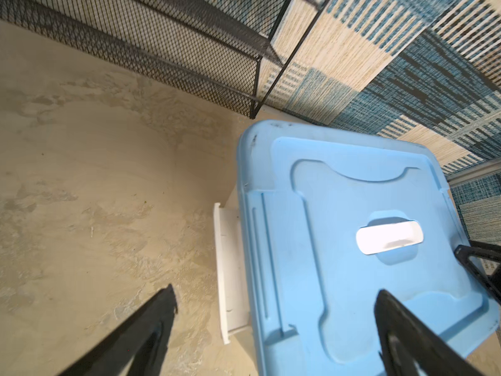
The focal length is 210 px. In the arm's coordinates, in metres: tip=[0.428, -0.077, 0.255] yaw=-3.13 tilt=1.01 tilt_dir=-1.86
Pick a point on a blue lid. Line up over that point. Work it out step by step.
Blue lid: pixel (311, 243)
Spot straight below the gripper: (227, 302)
Error right in the picture ≈ 0.062 m
Error up in the picture ≈ 0.040 m
Picture right, in the arm's axes = (cos(yaw), sin(yaw)) = (cos(-3.13), sin(-3.13)) = (-1.000, -0.012)
Picture up, in the arm's axes = (-sin(yaw), cos(yaw)) = (0.012, -1.000)
Move = error right × picture right + error up × picture up = 0.062 × (-1.000, -0.012) + 0.040 × (0.012, -1.000) = (-0.062, -0.041) m
Target = tip + move = (0.428, -0.077) + (-0.062, -0.041) = (0.366, -0.118) m
Length of the move = √((-0.062)² + (-0.041)²) = 0.074 m
Lined up before the move (within 0.02 m)? 0.074 ≥ 0.02, so no
